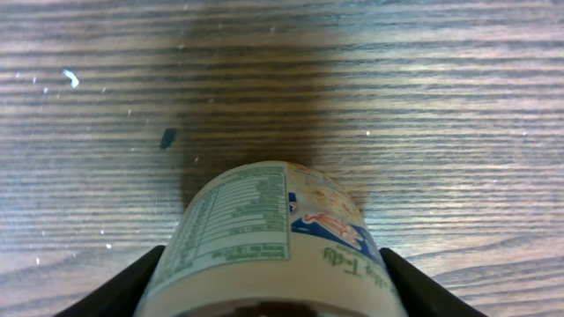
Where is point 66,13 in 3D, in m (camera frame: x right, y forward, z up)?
(-0.063, 0.083, 0.042)

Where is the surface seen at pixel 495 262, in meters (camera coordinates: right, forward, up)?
(0.092, 0.120, -0.045)

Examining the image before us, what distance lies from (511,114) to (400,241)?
60 millimetres

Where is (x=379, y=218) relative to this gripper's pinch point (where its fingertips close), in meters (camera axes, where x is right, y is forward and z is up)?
(0.039, 0.017, 0.011)

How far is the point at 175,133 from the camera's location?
0.098m

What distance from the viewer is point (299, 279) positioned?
0.179ft

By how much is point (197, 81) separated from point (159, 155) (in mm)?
31

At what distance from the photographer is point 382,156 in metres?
0.101

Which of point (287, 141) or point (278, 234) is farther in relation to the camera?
point (287, 141)

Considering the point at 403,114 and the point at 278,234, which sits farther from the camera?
the point at 403,114

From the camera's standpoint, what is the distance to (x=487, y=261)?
11.9cm

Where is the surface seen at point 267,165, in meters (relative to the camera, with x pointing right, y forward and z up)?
(-0.004, 0.095, -0.003)

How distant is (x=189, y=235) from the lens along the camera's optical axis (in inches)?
2.79

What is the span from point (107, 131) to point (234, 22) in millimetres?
57

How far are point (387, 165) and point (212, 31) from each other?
7.4cm

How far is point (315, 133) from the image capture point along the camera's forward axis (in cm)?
9.8

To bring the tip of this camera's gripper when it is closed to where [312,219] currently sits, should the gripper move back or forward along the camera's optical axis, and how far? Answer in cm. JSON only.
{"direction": "back", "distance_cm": 2.5}

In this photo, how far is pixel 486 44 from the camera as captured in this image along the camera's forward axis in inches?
3.41

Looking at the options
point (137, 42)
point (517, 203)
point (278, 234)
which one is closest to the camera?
point (278, 234)

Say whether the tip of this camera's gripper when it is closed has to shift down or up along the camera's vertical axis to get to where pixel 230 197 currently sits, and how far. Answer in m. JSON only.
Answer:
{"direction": "up", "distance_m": 0.024}

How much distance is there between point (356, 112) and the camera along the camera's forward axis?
0.311 feet

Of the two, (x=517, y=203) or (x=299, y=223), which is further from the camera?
(x=517, y=203)

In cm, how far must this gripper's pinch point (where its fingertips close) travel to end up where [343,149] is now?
4.4

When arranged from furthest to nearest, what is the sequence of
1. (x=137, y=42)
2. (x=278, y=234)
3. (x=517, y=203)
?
(x=517, y=203) > (x=137, y=42) > (x=278, y=234)

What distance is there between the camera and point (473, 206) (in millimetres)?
109

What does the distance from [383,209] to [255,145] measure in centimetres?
5.5

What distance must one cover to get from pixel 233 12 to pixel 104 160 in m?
0.069
